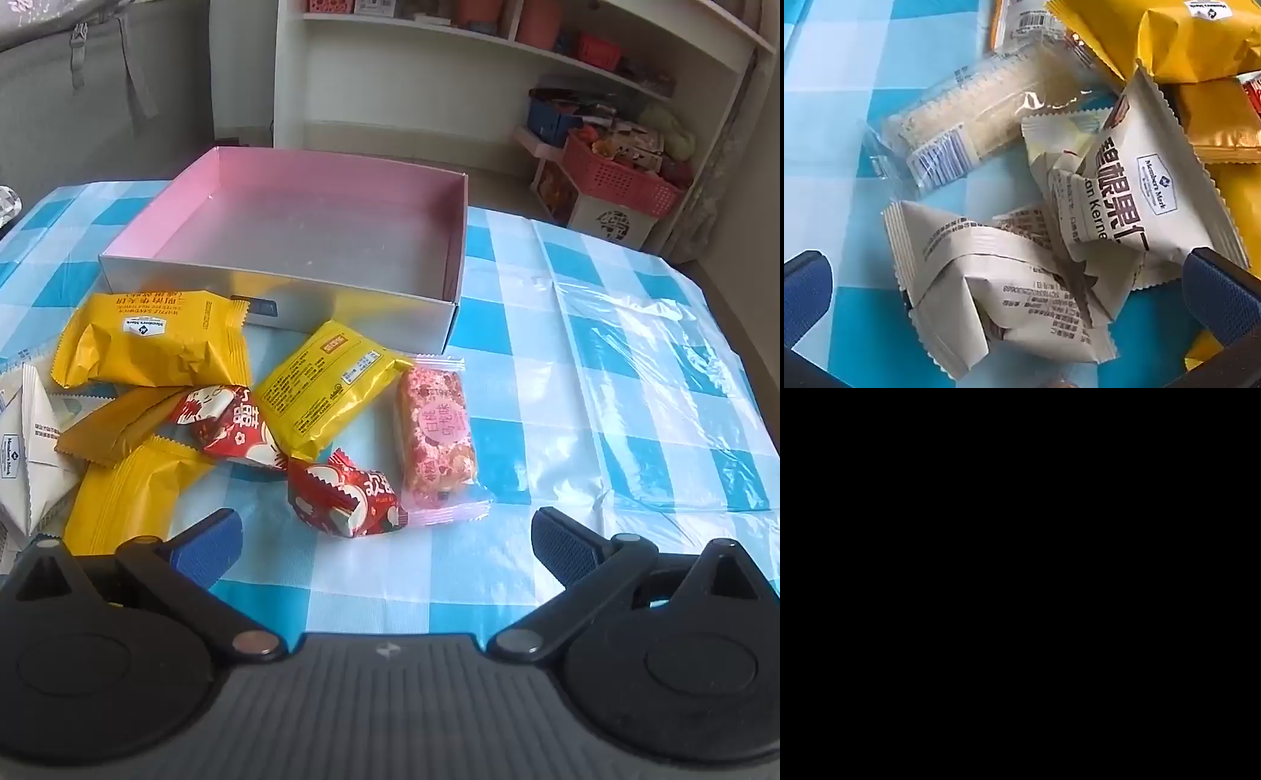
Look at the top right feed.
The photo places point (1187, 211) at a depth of 17.3 centimeters.
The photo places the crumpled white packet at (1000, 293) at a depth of 17.6 centimeters.
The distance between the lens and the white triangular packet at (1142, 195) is 17.2 centimeters.
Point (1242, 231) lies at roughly 18.4 centimeters from the camera.
